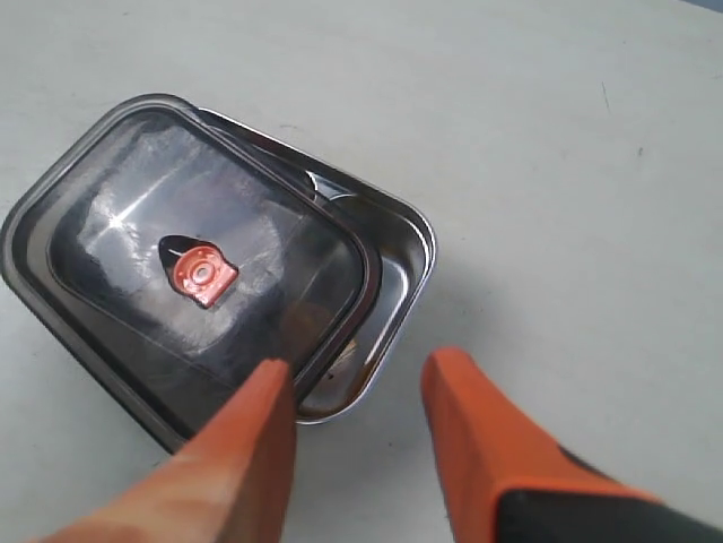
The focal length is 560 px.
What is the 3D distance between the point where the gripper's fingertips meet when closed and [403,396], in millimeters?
262

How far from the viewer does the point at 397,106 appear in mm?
481

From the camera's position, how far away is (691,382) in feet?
1.239

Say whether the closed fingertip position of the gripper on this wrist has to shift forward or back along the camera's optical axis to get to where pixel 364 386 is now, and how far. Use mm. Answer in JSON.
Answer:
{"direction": "forward", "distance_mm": 235}

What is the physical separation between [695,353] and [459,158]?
22.0cm

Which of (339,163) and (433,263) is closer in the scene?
(433,263)

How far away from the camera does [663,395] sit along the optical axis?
0.374 meters

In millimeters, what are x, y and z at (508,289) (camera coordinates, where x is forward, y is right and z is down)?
(407, 109, 31)

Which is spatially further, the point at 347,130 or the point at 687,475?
the point at 347,130

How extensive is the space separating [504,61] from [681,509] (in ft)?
1.219

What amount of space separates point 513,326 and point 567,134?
18.1 cm

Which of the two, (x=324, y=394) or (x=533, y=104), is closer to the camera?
(x=324, y=394)

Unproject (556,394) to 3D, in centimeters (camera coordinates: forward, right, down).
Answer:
(37.4, 13.1, 9.8)

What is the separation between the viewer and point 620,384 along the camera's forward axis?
37.7cm

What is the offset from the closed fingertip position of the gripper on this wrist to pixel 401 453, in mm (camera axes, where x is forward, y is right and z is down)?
(237, 25, 97)

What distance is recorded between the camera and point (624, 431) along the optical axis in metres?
0.364

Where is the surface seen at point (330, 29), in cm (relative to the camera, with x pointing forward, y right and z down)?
(52.0, -2.7, -20.2)

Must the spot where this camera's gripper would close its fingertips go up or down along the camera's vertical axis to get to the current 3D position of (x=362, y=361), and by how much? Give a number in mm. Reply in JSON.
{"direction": "down", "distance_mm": 43}

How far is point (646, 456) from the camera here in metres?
0.357

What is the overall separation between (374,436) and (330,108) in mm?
272

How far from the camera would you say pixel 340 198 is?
38.9cm

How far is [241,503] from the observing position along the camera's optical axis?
7.2 cm

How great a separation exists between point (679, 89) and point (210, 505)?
546 mm

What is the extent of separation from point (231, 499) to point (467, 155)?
1.372 feet

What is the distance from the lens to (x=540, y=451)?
7.9 cm
